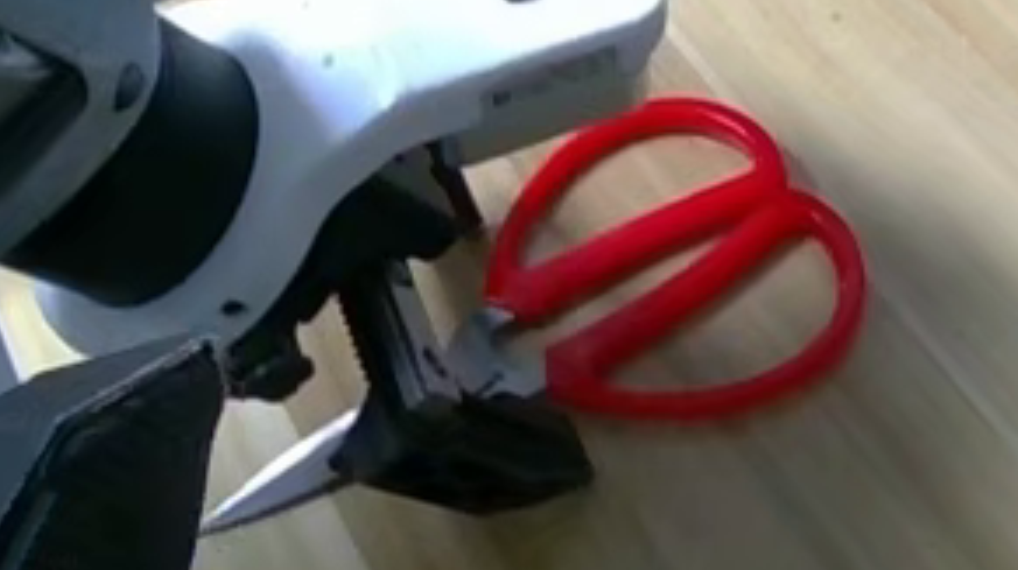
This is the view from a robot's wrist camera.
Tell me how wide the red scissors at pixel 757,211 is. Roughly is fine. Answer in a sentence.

I'd say 91 millimetres.

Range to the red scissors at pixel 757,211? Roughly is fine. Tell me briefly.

Somewhere near 339 millimetres.

